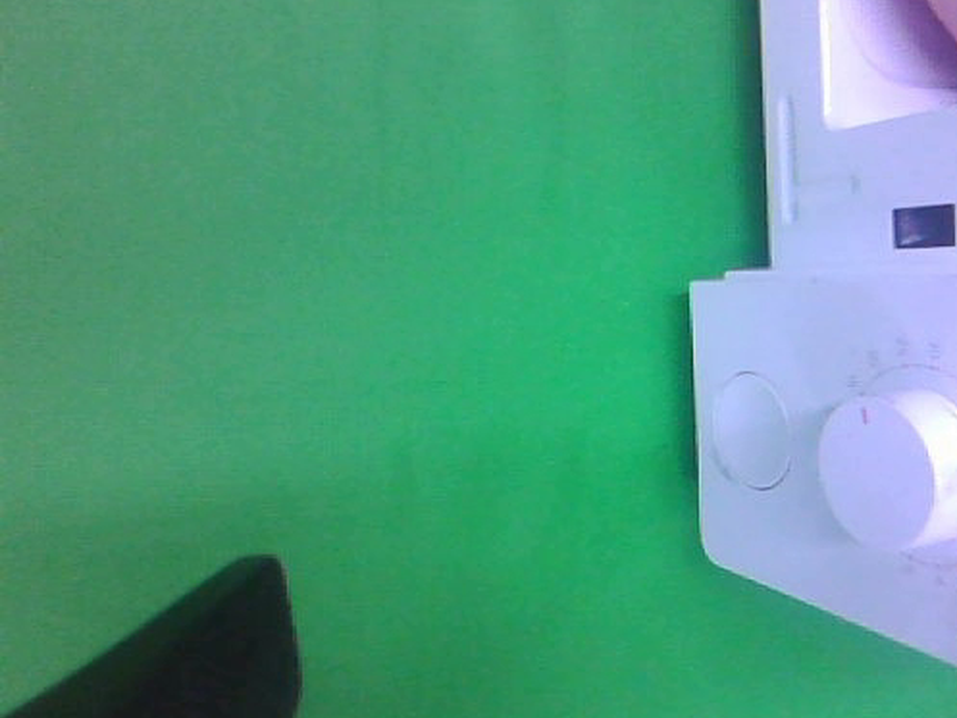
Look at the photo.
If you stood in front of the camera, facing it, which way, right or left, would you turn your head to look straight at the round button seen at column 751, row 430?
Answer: Left
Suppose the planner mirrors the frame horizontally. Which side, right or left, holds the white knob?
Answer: Left
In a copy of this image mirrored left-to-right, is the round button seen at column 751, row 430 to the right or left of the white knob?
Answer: Right
